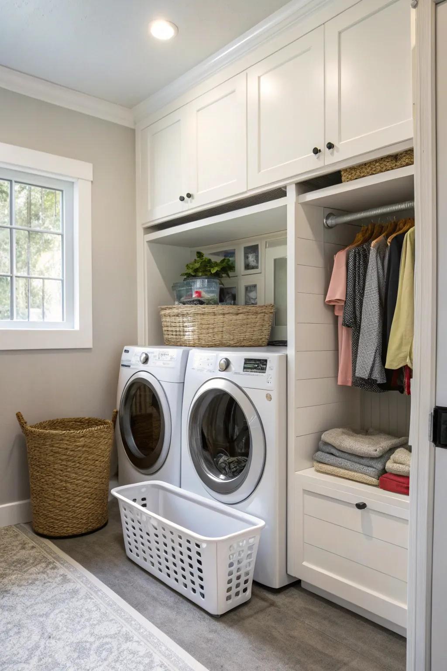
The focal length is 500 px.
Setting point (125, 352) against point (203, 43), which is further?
point (125, 352)

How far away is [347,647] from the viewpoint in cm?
169

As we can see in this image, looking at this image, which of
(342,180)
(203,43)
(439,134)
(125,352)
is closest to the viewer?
(439,134)

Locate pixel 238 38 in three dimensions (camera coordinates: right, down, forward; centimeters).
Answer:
(7, -139, 236)

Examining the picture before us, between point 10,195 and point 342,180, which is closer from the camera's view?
point 342,180

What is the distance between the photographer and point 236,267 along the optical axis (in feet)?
10.2

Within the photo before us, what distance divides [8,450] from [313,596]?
5.71ft

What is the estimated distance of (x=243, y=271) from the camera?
3.05m

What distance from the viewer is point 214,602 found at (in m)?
1.85

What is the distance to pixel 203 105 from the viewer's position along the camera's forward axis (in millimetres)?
2631

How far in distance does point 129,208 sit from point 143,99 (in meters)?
0.64

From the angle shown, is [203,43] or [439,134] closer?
[439,134]

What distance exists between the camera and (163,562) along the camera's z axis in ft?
6.88

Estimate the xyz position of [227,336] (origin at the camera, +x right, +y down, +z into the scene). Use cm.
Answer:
(2, 1, 257)

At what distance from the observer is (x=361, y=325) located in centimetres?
205

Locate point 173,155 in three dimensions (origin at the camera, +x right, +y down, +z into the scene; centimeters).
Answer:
(-29, -103, 288)

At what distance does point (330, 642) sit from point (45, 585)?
45.9 inches

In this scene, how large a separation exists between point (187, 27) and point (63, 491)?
2.30 meters

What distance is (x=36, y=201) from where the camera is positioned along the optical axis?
9.58 ft

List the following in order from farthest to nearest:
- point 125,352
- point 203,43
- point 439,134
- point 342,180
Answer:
point 125,352
point 203,43
point 342,180
point 439,134

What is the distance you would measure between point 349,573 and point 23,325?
209 centimetres

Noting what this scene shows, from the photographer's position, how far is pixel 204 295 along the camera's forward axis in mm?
2803

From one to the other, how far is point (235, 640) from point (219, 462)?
2.72 ft
